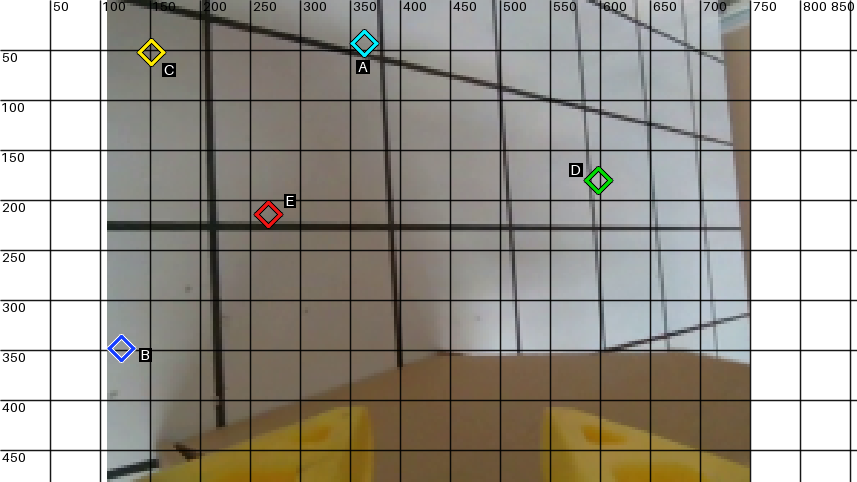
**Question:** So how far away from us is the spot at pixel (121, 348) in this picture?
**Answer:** 8.9 in or so.

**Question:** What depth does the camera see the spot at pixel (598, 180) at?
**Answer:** About 17.7 in.

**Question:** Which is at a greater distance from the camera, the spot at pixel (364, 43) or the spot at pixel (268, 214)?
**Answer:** The farther one is the spot at pixel (364, 43).

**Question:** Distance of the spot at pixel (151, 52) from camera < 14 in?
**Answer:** yes

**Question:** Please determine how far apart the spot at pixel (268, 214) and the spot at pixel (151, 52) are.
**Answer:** The distance is about 3.5 in.

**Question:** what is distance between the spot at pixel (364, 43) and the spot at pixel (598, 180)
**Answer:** Estimated: 9.2 in.

